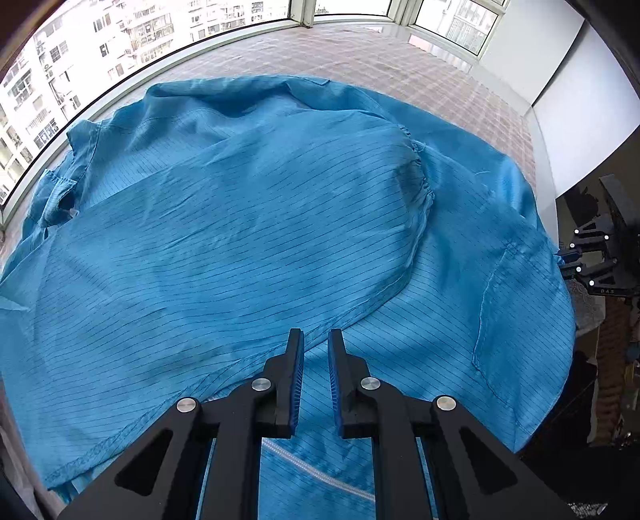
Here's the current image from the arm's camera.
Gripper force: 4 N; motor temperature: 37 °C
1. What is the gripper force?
4 N
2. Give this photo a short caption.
Robot gripper over a striped blue garment
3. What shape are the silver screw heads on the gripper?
Round
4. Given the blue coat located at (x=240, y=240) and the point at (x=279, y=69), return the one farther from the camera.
The point at (x=279, y=69).
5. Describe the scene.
A blue garment with thin dark stripes is spread over a pale surface beside windows. Two black gripper jaws reach in from the bottom, and another black mechanical device is at the right. Tall buildings are visible outside.
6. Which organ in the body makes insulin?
The pancreas
